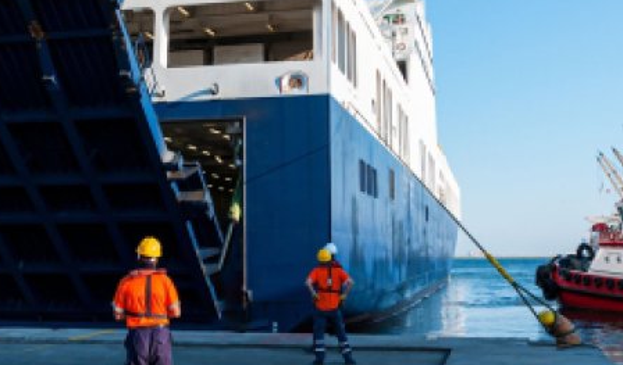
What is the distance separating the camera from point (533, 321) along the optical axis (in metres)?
31.5

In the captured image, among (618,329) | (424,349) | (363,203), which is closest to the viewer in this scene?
(424,349)

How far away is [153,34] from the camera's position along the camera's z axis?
17.7 metres

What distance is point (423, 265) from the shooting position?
38.2m

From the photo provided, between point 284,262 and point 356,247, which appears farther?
point 356,247

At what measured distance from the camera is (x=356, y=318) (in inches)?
844

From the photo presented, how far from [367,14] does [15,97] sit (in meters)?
11.5

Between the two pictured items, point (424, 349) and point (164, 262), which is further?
point (164, 262)

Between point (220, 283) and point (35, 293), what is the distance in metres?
3.80

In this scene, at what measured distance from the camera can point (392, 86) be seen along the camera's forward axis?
29207 millimetres

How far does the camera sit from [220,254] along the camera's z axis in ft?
54.0

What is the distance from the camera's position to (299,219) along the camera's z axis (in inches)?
634

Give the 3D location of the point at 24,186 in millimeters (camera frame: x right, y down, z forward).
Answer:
(-5205, 71, 14624)

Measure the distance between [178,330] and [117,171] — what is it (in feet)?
10.4

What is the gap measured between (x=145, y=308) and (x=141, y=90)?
7.41m

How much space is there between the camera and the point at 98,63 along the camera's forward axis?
1294 cm

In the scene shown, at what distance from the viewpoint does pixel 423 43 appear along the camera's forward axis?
44475 millimetres

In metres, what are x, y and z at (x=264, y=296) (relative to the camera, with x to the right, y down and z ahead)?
(-0.93, 2.26, 16.24)

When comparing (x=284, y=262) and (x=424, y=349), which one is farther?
(x=284, y=262)

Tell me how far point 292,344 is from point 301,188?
182 inches

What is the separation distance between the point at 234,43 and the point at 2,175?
8.17 meters

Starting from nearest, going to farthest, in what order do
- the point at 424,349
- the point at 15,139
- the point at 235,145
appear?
the point at 424,349 < the point at 15,139 < the point at 235,145

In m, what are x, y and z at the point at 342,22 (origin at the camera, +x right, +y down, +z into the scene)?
(0.73, -3.71, 18.54)
